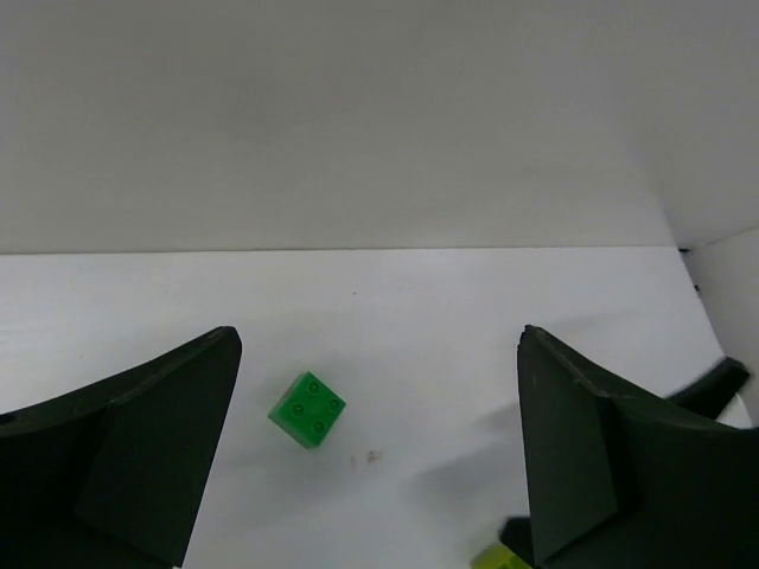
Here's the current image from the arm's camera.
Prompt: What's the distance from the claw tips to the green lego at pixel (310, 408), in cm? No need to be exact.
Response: roughly 14 centimetres

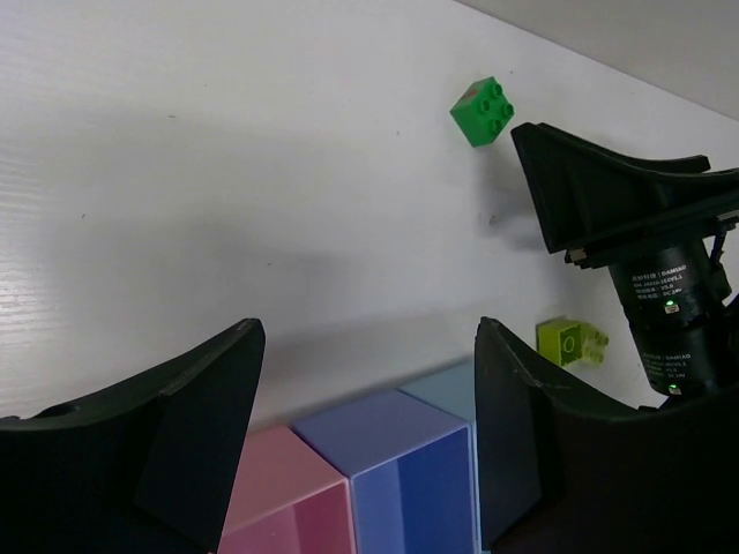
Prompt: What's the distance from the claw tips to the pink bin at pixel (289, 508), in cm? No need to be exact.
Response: roughly 10 centimetres

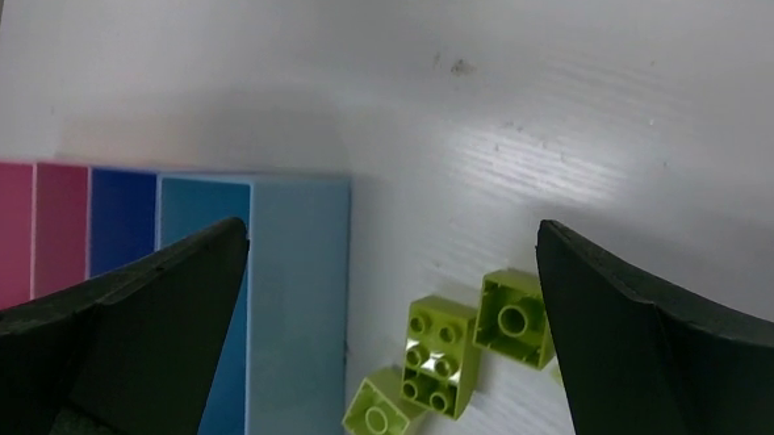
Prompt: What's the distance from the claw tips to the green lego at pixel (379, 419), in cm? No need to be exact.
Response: roughly 15 centimetres

